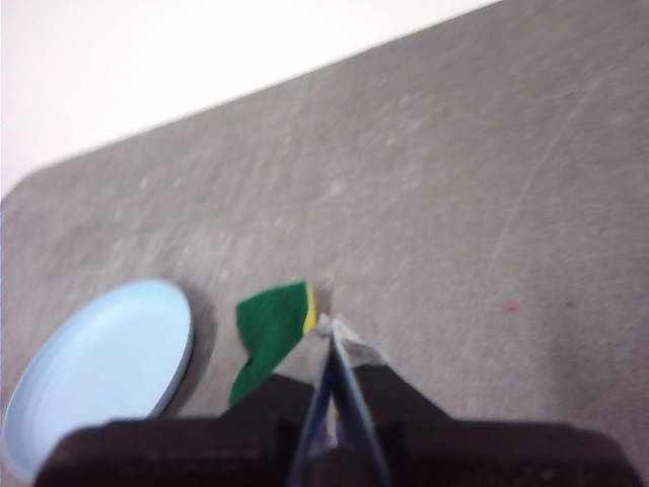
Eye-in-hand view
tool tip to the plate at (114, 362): 408 mm
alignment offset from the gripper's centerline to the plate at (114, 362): left: 217 mm; down: 205 mm
